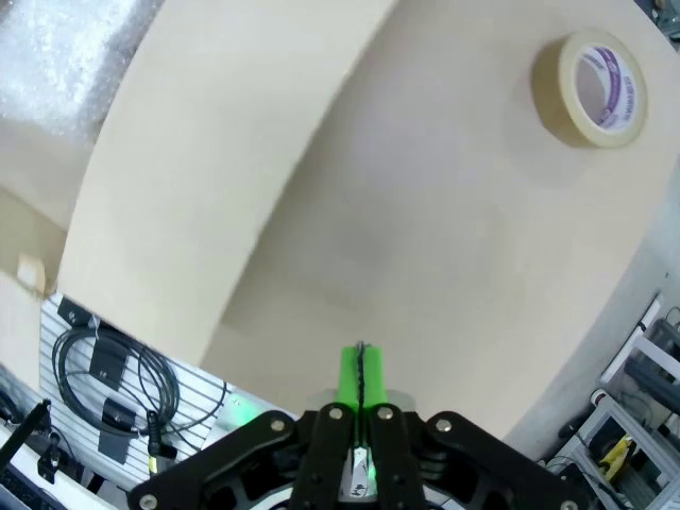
**Question:** Which sits closer to the camera, the surface at (114, 320) or the tape roll at pixel (595, 84), in this frame?
**Answer:** the surface at (114, 320)

**Question:** Estimate depth: the surface at (148, 81). Give it in cm.
**Answer:** ~18.9 cm

**Question:** What's the straight distance from the tape roll at pixel (595, 84) over to the surface at (490, 366) (cm)?
**Answer:** ~31.1 cm

